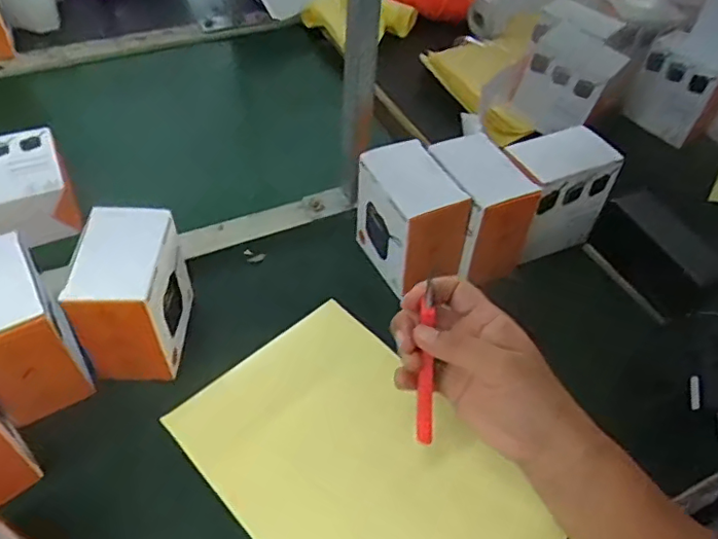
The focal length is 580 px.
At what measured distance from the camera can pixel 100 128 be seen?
1002mm

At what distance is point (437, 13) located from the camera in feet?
3.448

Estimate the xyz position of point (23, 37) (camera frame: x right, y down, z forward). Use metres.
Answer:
(-0.487, -0.337, 0.843)

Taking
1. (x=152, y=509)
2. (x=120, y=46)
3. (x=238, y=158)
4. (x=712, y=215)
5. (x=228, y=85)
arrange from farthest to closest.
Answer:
(x=238, y=158)
(x=228, y=85)
(x=120, y=46)
(x=712, y=215)
(x=152, y=509)

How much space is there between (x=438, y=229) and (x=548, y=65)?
33.2cm

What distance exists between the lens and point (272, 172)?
1.129 metres

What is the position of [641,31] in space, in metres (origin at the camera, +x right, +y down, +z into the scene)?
(0.377, -0.318, 0.775)

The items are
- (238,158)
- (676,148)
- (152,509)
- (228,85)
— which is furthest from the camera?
(238,158)

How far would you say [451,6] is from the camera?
39.89 inches

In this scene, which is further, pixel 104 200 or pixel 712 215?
pixel 104 200

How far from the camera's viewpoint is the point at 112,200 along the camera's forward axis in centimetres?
111.6

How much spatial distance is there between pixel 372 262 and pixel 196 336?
18.8cm

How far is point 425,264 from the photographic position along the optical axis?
53.7 centimetres

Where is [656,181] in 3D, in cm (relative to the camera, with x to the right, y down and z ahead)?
(41.4, -12.2, 80.7)

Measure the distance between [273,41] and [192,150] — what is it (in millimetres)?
265

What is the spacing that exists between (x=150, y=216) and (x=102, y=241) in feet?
0.148

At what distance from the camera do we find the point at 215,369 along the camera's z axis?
54.6cm

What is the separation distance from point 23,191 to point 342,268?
322mm

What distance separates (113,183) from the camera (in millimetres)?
1083

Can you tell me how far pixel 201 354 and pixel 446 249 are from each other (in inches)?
9.87

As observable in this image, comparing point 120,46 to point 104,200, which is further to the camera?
point 104,200

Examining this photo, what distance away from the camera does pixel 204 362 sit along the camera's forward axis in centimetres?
54.5

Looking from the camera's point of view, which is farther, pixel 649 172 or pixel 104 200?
pixel 104 200
